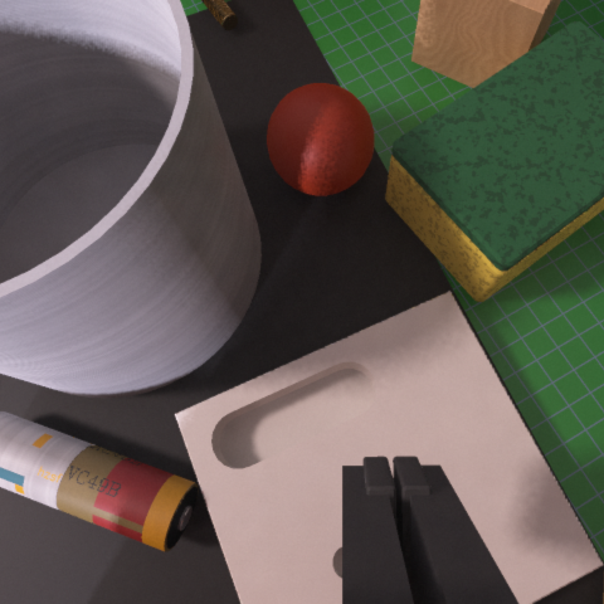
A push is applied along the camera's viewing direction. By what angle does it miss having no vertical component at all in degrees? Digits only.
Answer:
71
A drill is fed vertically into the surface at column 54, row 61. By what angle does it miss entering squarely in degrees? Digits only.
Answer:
90
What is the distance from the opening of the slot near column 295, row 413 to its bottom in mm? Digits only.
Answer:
12
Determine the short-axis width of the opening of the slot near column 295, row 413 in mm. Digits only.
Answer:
18
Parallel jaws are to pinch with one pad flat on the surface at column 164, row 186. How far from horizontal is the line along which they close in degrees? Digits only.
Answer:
0
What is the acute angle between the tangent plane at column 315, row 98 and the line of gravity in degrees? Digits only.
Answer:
80
